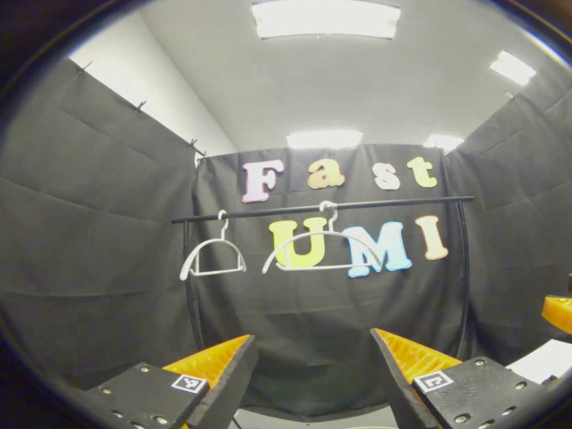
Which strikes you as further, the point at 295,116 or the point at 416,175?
the point at 295,116

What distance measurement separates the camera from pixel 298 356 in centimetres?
95.5

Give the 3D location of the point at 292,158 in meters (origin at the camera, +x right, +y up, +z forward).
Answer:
(0.046, 0.482, 1.594)

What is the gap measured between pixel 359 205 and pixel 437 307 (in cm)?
96.2

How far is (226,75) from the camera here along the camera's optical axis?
200.5cm

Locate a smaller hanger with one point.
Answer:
(211,256)

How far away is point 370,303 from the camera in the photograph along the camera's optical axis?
40.27 inches

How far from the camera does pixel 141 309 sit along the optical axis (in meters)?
0.83

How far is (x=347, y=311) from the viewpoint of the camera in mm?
1026

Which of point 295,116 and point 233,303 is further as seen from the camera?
point 295,116

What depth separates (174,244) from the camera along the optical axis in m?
1.25

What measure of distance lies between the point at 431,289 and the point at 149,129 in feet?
6.91

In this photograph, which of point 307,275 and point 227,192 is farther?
point 227,192

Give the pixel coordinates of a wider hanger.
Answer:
[321,248]

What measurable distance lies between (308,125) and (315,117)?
0.774 ft

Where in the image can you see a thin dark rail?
(317, 208)

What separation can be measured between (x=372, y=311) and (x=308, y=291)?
38.5 cm

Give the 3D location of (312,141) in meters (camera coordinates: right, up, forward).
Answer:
(0.364, 1.205, 2.970)

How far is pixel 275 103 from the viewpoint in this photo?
2.52 m

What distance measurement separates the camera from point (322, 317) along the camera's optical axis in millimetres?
1038
